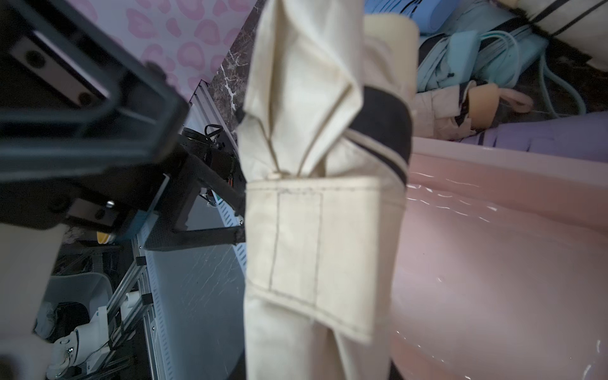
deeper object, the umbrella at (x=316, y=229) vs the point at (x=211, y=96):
point at (x=211, y=96)
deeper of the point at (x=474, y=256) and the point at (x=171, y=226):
point at (x=474, y=256)
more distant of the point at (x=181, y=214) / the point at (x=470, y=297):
point at (x=470, y=297)
